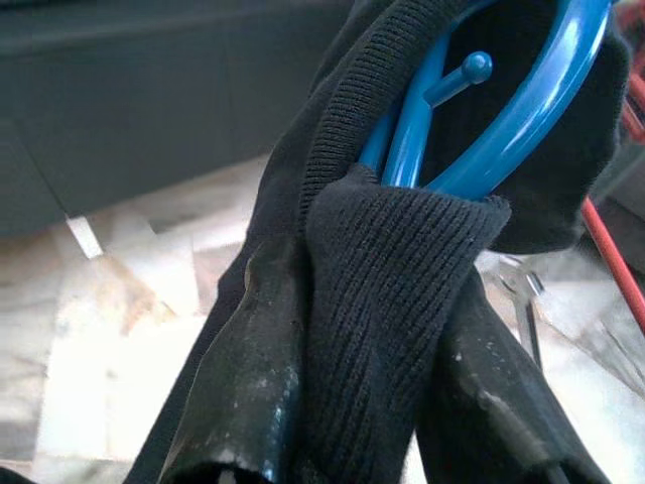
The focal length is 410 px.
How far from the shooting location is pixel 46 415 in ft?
2.406

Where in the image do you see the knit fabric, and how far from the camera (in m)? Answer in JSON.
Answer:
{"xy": [394, 303], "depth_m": 0.059}

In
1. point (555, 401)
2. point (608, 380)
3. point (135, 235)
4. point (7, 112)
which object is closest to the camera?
point (555, 401)

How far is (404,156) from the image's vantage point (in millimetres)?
89

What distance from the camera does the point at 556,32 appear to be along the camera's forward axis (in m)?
0.075

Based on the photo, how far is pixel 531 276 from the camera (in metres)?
0.604

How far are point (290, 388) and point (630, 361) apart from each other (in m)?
1.108

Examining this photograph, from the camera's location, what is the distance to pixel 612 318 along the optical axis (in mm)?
966

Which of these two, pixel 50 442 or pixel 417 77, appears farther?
pixel 50 442

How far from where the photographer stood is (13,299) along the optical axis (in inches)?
34.69

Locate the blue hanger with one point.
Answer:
(504, 132)

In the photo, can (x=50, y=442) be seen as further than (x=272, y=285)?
Yes

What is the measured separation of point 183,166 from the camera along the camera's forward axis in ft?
2.786

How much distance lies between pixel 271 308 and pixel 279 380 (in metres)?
0.013

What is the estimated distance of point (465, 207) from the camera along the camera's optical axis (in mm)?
61

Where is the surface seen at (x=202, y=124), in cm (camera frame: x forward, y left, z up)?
(81.6, 24.9, 24.6)

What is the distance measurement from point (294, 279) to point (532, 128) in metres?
0.050

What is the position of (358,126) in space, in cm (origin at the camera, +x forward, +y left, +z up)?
(9.0, -0.8, 2.7)
